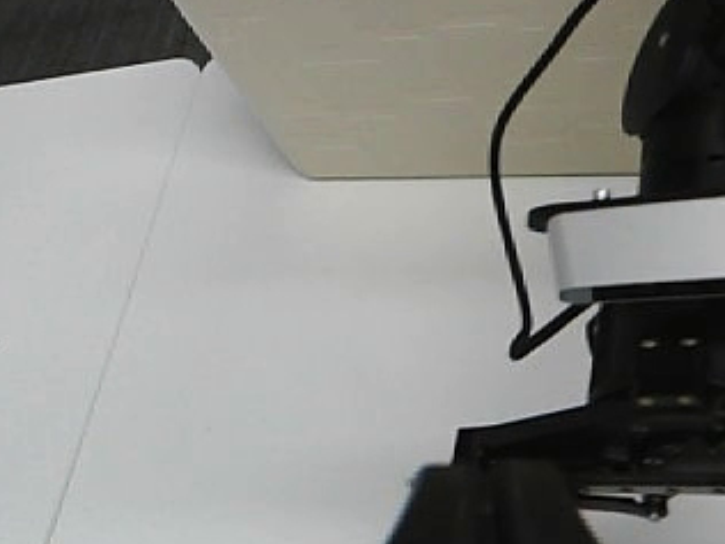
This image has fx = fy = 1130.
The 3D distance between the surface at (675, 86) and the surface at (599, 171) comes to 30.1 cm.
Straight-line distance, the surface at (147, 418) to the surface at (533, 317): 25.3 cm.
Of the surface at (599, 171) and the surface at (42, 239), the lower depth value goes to the surface at (599, 171).
